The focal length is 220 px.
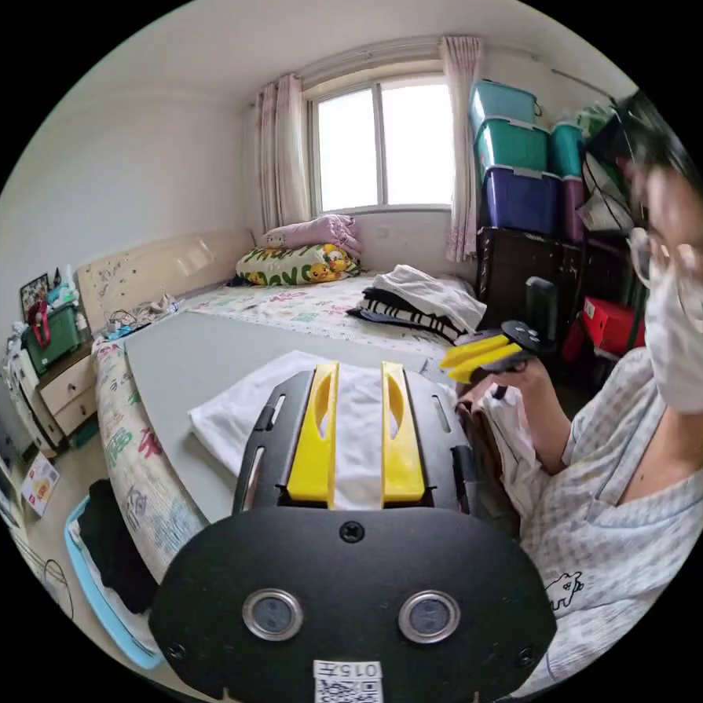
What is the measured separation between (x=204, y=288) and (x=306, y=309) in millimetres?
2469

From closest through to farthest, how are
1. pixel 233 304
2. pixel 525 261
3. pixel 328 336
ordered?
pixel 328 336
pixel 525 261
pixel 233 304

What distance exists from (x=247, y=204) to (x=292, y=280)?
2.292 meters

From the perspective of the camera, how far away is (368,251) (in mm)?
2741

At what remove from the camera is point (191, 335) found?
1.103 m

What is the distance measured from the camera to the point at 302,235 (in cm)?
232.3

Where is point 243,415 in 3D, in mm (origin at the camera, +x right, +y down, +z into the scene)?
(-275, 159, 509)

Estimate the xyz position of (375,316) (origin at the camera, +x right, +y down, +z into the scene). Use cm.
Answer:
(11.4, -17.2, 105.9)

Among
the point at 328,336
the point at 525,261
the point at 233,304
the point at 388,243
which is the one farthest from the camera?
the point at 388,243

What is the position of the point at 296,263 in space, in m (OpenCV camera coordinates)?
(-0.581, -0.930, 2.193)

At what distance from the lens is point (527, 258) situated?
126.9 centimetres

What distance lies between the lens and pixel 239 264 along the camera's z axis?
2588 millimetres

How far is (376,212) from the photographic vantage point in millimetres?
2557

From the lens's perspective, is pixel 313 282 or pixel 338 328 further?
pixel 313 282

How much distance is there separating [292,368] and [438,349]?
54.1 cm

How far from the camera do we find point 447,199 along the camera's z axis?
7.117ft

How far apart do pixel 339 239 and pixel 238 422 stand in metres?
2.344

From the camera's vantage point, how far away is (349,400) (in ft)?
1.627

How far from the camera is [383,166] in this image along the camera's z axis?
7.684 ft

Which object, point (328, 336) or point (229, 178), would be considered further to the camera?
point (229, 178)

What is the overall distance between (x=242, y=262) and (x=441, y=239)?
2.509 m

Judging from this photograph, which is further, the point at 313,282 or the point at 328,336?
the point at 313,282

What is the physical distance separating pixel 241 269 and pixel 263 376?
252.7 cm
